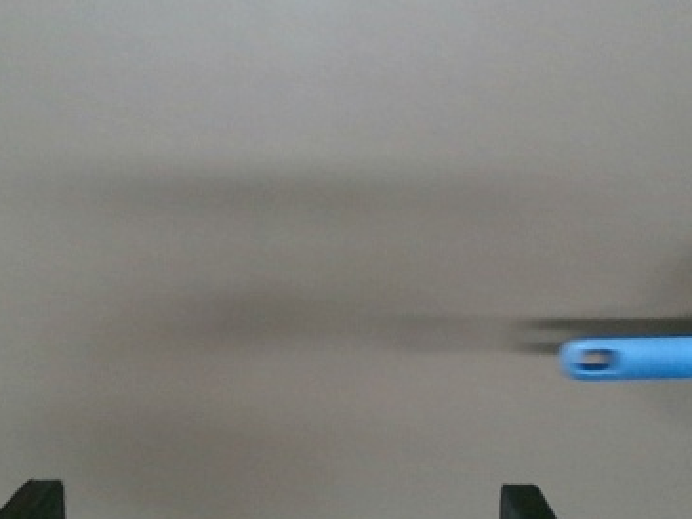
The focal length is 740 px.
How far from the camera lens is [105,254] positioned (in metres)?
0.543

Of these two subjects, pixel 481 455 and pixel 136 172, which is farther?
pixel 481 455

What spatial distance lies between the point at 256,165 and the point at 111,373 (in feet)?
0.648

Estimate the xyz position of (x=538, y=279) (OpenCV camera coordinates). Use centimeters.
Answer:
(14.7, 1.5, 57.1)

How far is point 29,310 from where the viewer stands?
55.2 cm

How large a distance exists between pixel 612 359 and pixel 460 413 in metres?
0.148

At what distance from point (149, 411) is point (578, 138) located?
0.387 meters

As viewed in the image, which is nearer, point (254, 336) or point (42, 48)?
point (42, 48)

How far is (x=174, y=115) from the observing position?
0.517 meters

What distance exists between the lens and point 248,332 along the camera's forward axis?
568 millimetres

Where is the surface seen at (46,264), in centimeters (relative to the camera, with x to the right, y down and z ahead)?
(-22.2, 0.3, 54.3)

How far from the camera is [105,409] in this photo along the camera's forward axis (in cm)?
57.9

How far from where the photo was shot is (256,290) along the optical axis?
559 mm

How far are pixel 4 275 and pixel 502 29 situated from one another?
15.92 inches

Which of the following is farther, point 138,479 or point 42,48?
point 138,479

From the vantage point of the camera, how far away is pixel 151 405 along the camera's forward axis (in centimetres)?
58.0

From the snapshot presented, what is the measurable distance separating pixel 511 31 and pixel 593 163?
0.116 meters

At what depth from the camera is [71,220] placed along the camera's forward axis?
534 millimetres

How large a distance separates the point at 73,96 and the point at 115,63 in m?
0.038

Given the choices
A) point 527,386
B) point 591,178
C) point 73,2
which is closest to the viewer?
point 73,2

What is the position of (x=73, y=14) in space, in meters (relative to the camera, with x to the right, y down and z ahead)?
(-0.187, -0.168, 0.493)

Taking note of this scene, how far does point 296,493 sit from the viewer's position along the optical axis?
0.610 metres

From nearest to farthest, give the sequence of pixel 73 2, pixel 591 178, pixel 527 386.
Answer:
1. pixel 73 2
2. pixel 591 178
3. pixel 527 386
